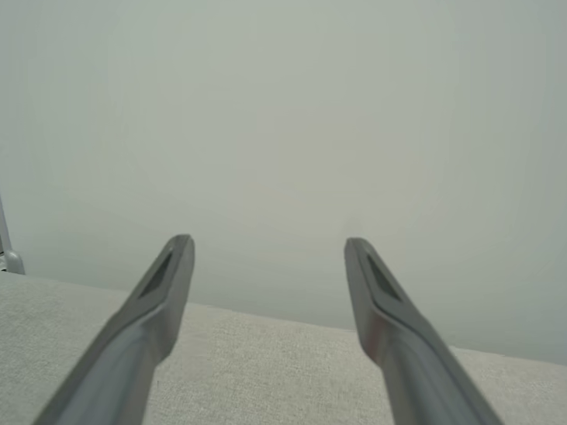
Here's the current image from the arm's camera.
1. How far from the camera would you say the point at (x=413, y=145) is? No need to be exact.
54 centimetres or so.
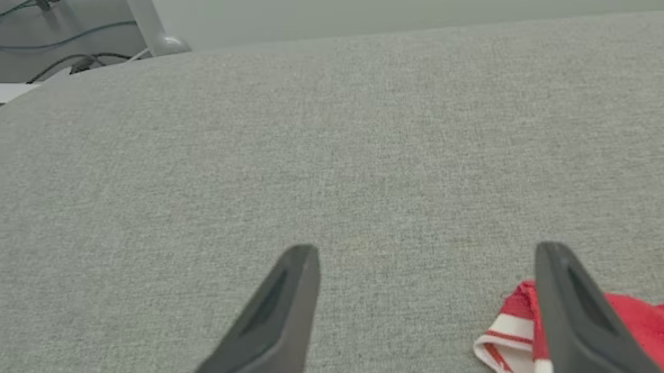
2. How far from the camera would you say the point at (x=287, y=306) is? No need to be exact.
9 centimetres or so.
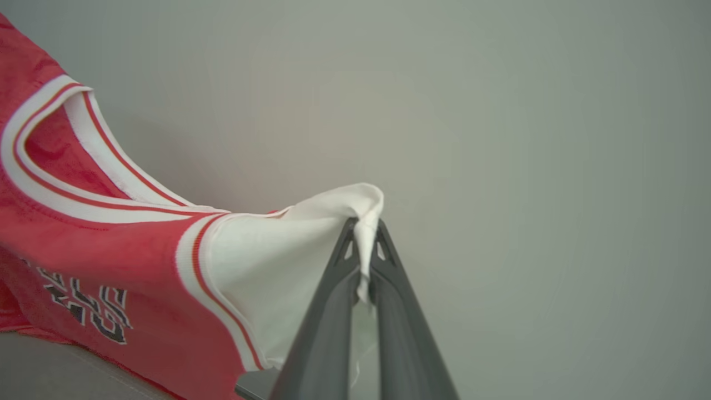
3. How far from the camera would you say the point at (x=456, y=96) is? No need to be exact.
24 centimetres or so.
